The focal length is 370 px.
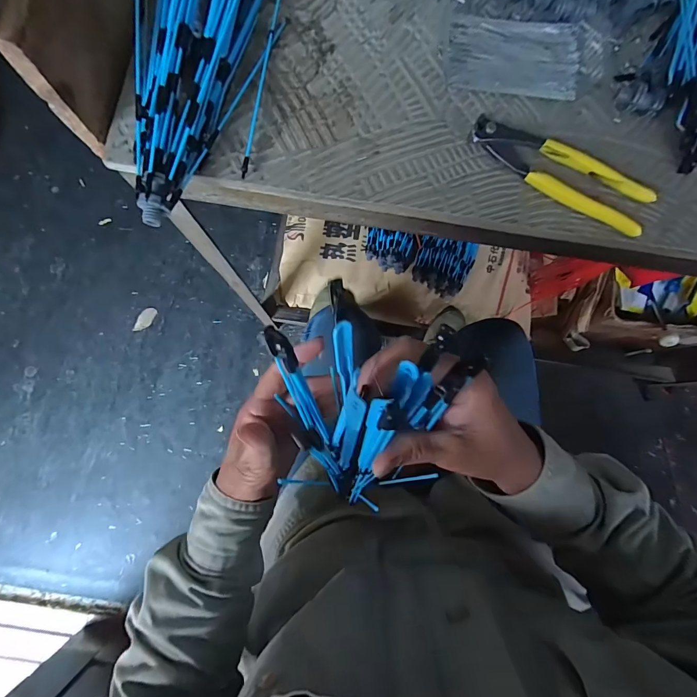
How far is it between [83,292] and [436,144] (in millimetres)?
1099

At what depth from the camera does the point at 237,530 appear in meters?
0.289

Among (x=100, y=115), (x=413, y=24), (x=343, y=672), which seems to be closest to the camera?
(x=343, y=672)

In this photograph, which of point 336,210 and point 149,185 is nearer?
point 149,185

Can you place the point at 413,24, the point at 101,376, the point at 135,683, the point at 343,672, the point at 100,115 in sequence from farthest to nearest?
the point at 101,376, the point at 413,24, the point at 100,115, the point at 135,683, the point at 343,672

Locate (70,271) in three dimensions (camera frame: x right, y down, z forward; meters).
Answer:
(-0.793, -0.222, 1.054)

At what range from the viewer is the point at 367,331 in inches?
21.33

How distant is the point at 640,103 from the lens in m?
0.329

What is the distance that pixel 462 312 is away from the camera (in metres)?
0.915

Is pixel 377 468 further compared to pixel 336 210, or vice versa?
pixel 336 210

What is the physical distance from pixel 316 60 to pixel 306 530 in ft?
1.573

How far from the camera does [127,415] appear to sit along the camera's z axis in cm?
100.6

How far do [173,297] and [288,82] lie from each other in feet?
2.792

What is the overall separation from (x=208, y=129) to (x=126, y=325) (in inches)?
34.75

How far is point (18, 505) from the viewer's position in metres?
0.956

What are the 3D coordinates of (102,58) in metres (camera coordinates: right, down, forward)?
(-0.208, -0.246, 0.309)

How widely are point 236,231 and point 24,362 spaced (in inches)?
26.66

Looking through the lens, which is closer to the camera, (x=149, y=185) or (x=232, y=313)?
(x=149, y=185)

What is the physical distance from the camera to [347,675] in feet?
0.611

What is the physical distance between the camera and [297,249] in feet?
3.012

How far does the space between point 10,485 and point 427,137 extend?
1.251 metres

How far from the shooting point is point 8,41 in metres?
0.228

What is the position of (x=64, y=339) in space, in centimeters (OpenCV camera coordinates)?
(-77.8, -2.6, 101.5)
